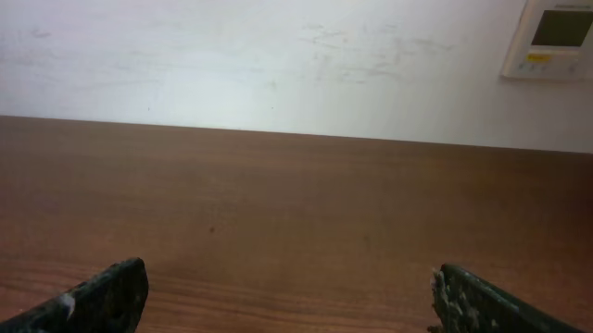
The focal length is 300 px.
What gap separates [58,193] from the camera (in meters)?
0.41

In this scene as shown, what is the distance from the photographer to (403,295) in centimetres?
29.3

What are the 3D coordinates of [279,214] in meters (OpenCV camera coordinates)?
(-0.019, 0.063, 0.396)

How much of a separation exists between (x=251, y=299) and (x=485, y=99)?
55.5cm

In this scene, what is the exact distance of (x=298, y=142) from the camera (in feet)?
1.94

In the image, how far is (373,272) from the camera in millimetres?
317

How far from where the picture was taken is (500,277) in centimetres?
31.7

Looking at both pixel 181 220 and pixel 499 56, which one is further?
pixel 499 56

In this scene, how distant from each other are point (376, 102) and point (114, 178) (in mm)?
476

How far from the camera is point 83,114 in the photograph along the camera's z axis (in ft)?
2.13

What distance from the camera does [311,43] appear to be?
544 millimetres

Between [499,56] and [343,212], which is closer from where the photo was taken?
[343,212]

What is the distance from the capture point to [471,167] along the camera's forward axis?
0.53 meters

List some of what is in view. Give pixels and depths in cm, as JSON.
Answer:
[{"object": "wall thermostat", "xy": [551, 37], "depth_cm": 50.1}]

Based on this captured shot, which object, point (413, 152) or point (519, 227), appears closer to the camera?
point (519, 227)

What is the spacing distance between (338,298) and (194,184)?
0.27 m

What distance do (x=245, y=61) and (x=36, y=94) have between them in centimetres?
46.2

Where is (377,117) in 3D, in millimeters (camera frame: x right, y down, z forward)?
(167, -97, 602)
